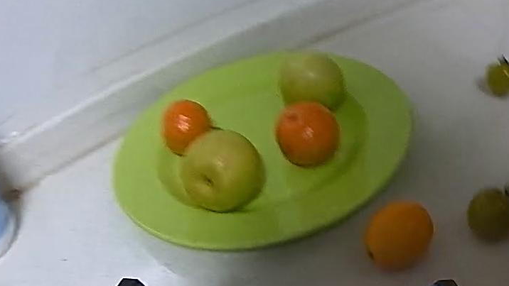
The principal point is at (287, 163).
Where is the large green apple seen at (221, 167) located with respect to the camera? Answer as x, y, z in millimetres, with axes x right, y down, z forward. -37, -2, 247
